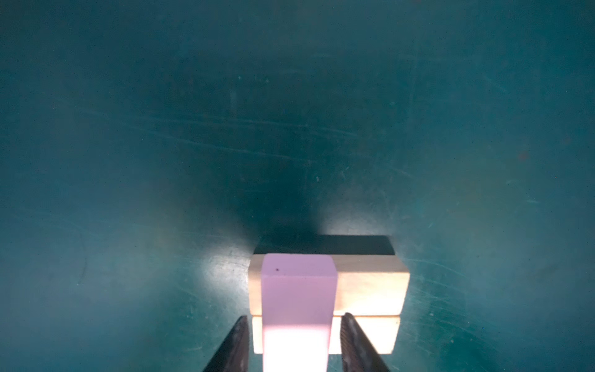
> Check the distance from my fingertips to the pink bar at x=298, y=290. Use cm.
2.4 centimetres.
